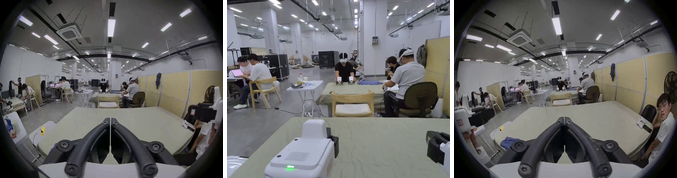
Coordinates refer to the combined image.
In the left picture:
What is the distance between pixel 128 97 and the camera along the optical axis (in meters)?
2.013

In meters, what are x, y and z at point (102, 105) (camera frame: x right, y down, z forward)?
(-0.230, 0.402, 1.598)

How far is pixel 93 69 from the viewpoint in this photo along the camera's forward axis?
7.778 m

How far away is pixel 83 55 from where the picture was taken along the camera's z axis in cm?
569.5

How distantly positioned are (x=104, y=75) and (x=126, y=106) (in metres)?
6.247

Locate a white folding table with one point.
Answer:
(48,126)

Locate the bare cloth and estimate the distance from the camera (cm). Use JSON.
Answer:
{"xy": [138, 120], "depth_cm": 87.1}

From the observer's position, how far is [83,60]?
719.1cm

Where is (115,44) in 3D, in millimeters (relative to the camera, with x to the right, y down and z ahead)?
(399, -4889, 6186)

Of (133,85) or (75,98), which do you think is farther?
(75,98)

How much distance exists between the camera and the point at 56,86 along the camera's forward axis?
2777 mm

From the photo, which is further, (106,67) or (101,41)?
(106,67)

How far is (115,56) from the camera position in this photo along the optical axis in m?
5.958

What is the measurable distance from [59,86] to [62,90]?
15.78 inches

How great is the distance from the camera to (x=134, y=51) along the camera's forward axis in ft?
21.970

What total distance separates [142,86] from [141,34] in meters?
4.659

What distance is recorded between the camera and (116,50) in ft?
20.772

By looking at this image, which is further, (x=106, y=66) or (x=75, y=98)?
(x=106, y=66)

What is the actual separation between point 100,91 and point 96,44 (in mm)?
5648
